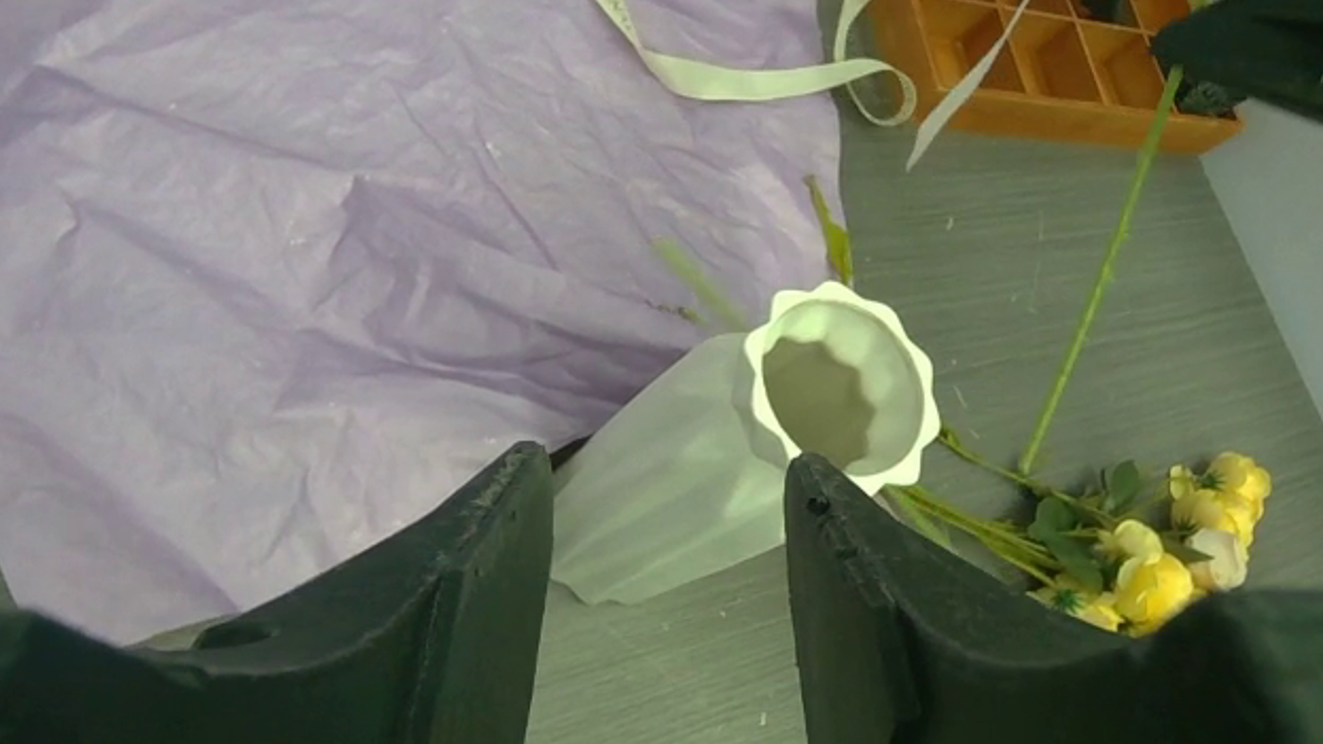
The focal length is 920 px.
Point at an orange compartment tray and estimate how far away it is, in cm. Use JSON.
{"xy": [1073, 83], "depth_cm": 75.0}
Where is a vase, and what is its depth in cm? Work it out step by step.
Position in the image: (813, 384)
Endpoints: (687, 357), (777, 546)
Span in pixels = sqrt((777 - 687)**2 + (546 - 357)**2) = 209 px
Real span ~ 7.4 cm
Depth = focal length * real span / span in pixels = 920 * 7.4 / 209 = 32.6 cm
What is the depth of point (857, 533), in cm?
10.1
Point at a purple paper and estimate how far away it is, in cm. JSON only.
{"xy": [300, 164], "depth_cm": 49.2}
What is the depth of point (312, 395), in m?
0.453
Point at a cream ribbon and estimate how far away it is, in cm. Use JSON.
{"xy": [700, 79], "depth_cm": 61.7}
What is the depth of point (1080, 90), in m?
0.746
